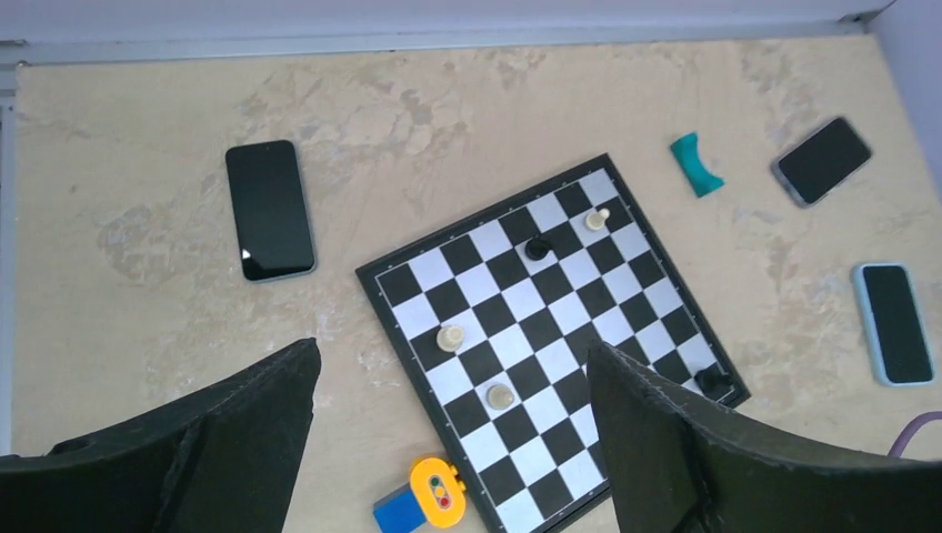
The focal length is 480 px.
Which direction and how far sideways to align the fingertips with the blue block at [397, 511]? I need it in centimeters. Format: JSON Use signs: + is left. -> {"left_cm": 6.4}
left shift needed to align gripper with the black-and-white chessboard at [534, 308]? Format: JSON -> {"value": false}
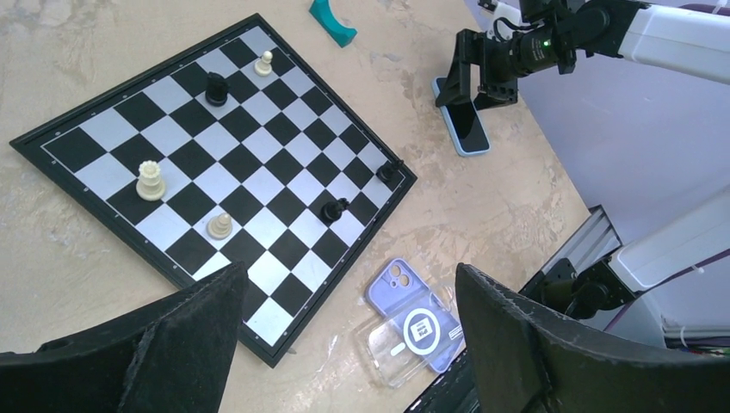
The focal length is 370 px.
Which direction and how far sideways to align the fingertips with the lilac case at [388, 294]? I need it in centimeters. Format: JSON Use signs: + is left. -> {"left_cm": -3.2}
left shift needed to align gripper with the chessboard at [262, 155]? Format: JSON -> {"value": true}
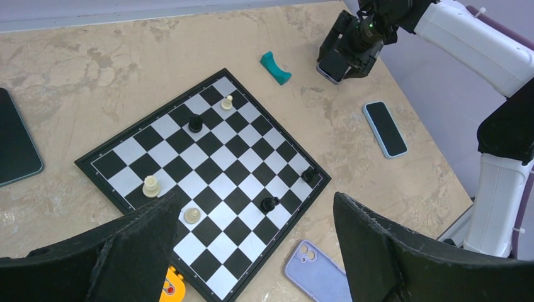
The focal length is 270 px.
Which direction and how far sideways to align the fingertips with the phone case at [312, 270]? I need it in centimeters. Format: JSON Count left as positive. -> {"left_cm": -8.4}
left shift needed to align gripper with the black-and-white chessboard at [236, 163]? Format: JSON -> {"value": true}
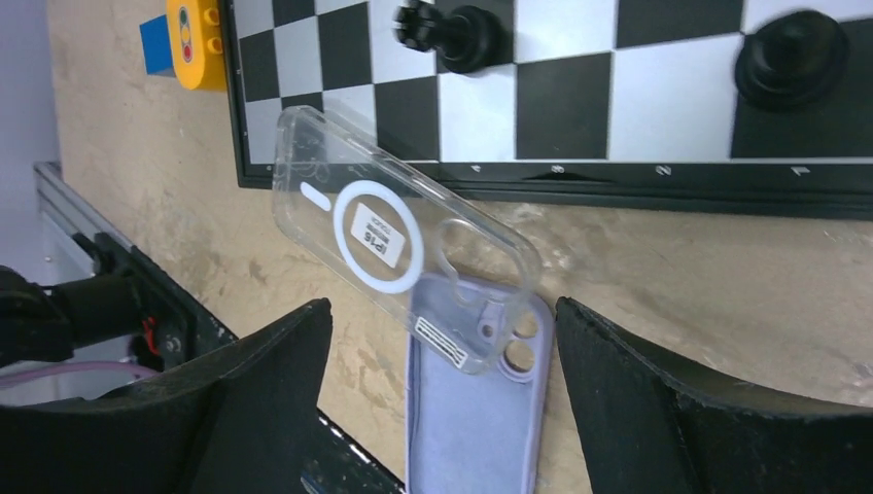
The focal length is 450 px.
Which direction and how far sideways to align the fingertips with the chessboard at [601, 118]? I need it in centimeters. Format: JSON Count left as positive. -> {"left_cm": -5.6}
left shift needed to align gripper with the lilac case at [474, 414]? Format: JSON -> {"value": false}
